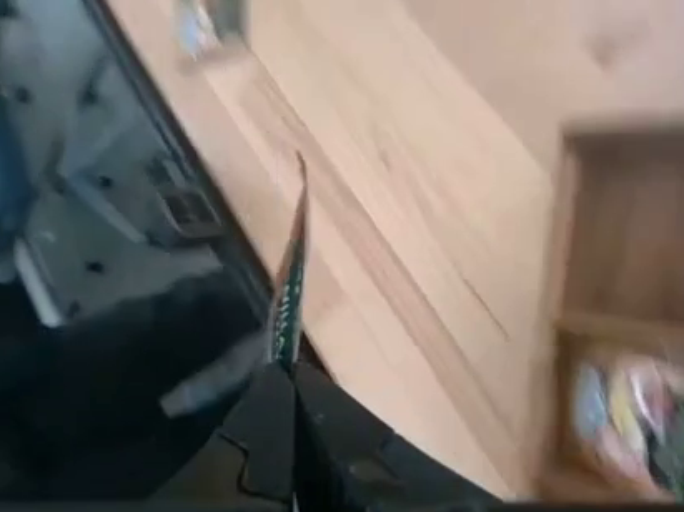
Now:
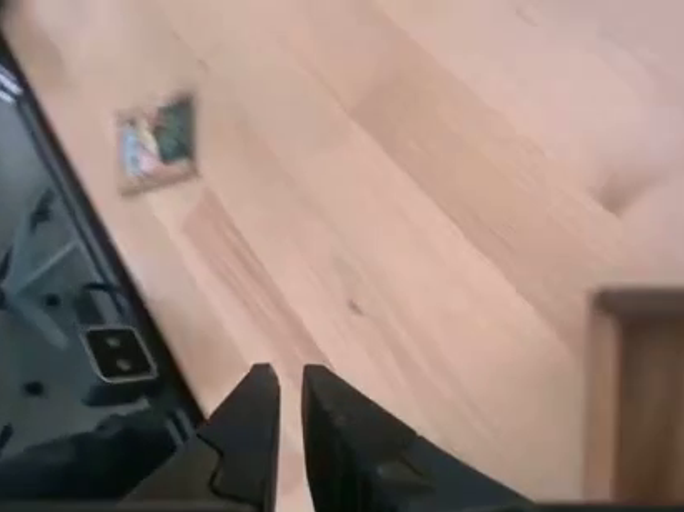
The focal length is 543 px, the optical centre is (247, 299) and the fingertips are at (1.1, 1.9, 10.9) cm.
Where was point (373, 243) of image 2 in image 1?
[401, 105]
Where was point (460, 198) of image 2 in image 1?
[476, 61]
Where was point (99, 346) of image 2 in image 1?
[173, 203]
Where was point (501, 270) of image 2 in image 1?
[507, 123]
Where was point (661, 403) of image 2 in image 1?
[616, 226]
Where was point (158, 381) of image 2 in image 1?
[224, 236]
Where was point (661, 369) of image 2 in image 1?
[619, 201]
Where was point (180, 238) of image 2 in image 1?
[235, 109]
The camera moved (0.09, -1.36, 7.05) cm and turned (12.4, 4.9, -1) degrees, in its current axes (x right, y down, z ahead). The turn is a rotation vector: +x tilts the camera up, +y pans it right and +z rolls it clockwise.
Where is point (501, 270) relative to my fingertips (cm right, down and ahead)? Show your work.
In image 1: (507, 123)
Lens distortion: small
With the camera's turn undone = (507, 123) rotated by (-12.4, -4.9, 1) degrees = (444, 254)
Parallax in x = 444 - 501 = -57 px
Pixels from centre = 444 - 247 = 197 px
Depth = (focal length * move right - pixels from centre * move ahead) / parallax = (543 * 0.09 - 197 * 7.05) / (-57) = (48.87 - 1388.85) / (-57) = -1339.98 / (-57) = 23.5 cm
Right of the camera = (x - centre x) * depth / focal length = (501 - 247) * 23.5 / 543 = 11.0 cm
Down from the camera = (y - centre y) * depth / focal length = (270 - 299) * 23.5 / 543 = -1.3 cm
Offset = (right, down, depth) - fingertips = (11.0, -1.3, 23.5) - (1.1, 1.9, 10.9) = (9.9, -3.2, 12.6) cm
If I closed now, would that point be between the fingertips? no
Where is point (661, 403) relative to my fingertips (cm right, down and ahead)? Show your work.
In image 1: (616, 226)
Lens distortion: small
With the camera's turn undone = (616, 226) rotated by (-12.4, -4.9, 1) degrees = (550, 351)
Parallax in x = 550 - 661 = -111 px
Pixels from centre = 550 - 247 = 303 px
Depth = (focal length * move right - pixels from centre * move ahead) / parallax = (543 * 0.09 - 303 * 7.05) / (-111) = (48.87 - 2136.15) / (-111) = -2087.28 / (-111) = 18.8 cm
Right of the camera ~ 14.5 cm
Down from the camera ~ 3.7 cm
Offset = (right, down, depth) - fingertips = (14.5, 3.7, 18.8) - (1.1, 1.9, 10.9) = (13.4, 1.8, 7.9) cm
If I closed now, would that point be between the fingertips? no
